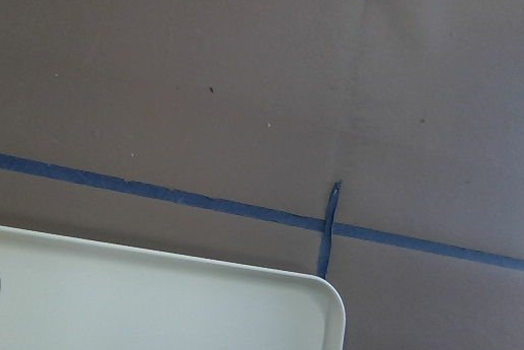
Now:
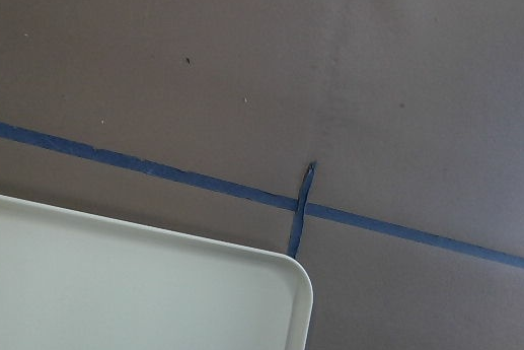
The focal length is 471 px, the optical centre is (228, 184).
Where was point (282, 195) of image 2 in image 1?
[309, 216]
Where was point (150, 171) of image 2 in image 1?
[180, 200]
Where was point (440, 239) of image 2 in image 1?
[467, 252]
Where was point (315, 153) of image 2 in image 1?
[340, 173]
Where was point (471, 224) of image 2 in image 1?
[498, 235]
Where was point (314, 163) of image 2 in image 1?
[339, 183]
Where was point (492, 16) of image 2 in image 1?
[506, 27]
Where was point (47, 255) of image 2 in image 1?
[85, 288]
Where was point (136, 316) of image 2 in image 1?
[173, 343]
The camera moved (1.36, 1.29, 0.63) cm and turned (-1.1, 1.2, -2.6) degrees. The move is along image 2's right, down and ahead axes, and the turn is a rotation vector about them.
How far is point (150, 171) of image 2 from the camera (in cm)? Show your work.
Match in image 1: (180, 200)
Lens distortion: small
With the camera's turn undone = (180, 200) rotated by (1.1, -1.2, 2.6) degrees = (170, 189)
Parallax in x = 170 - 150 = 20 px
Pixels from centre = 170 - 228 = -58 px
Depth = (focal length * move right - pixels from centre * move ahead) / parallax = (471 * 1.36 - (-58) * 0.63) / 20 = (640.56 - (-36.54)) / 20 = 677.1 / 20 = 33.9 cm
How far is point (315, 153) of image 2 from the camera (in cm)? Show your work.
Match in image 1: (340, 173)
Lens distortion: small
With the camera's turn undone = (340, 173) rotated by (1.1, -1.2, 2.6) degrees = (330, 169)
Parallax in y = 169 - 153 = 16 px
Pixels from centre = 169 - 184 = -15 px
Depth = (focal length * move down - pixels from centre * move ahead) / parallax = (471 * 1.29 - (-15) * 0.63) / 16 = (607.59 - (-9.45)) / 16 = 617.04 / 16 = 38.6 cm
